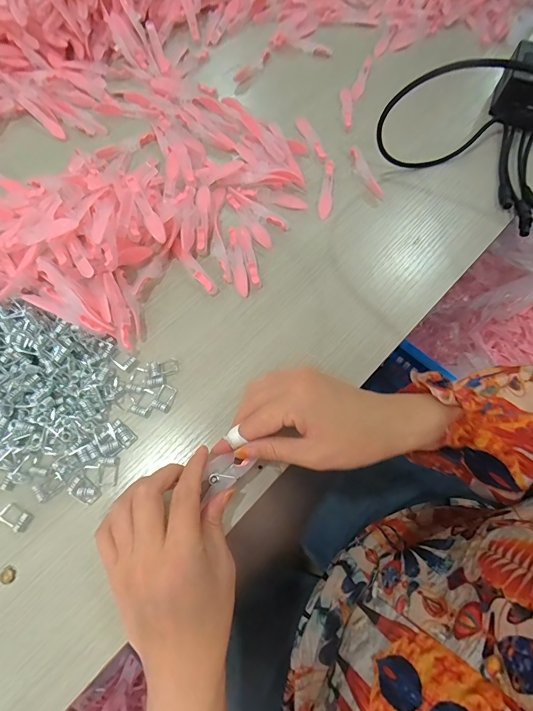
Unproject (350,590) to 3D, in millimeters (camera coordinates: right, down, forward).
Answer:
(81, 228, 352)

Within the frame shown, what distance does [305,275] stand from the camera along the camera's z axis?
37.1cm

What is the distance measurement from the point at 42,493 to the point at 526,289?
96.6 cm

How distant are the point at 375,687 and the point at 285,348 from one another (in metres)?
0.25

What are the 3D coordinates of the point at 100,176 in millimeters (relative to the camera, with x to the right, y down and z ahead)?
(-166, -179, 374)

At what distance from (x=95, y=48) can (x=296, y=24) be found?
0.27m

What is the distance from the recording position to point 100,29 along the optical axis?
497 mm

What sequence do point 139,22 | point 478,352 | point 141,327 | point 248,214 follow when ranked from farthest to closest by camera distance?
point 478,352
point 139,22
point 248,214
point 141,327

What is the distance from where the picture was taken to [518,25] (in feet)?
1.67

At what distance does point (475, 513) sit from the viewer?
0.37m

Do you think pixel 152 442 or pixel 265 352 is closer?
pixel 152 442

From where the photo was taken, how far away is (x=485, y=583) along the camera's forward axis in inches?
8.86

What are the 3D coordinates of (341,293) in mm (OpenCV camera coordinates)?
(74, -61, 366)

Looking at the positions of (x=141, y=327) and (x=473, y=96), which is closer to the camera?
(x=141, y=327)

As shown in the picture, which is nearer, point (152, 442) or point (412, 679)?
point (412, 679)

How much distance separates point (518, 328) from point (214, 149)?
2.430ft

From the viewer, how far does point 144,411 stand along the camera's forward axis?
0.31 meters

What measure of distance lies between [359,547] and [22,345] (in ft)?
1.23

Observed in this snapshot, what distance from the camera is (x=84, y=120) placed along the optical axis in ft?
1.48

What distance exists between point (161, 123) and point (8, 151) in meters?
0.18

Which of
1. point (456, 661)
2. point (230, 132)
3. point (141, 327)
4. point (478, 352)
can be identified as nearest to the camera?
point (456, 661)

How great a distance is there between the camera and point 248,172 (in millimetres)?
404

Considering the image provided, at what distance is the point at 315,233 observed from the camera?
1.290 feet
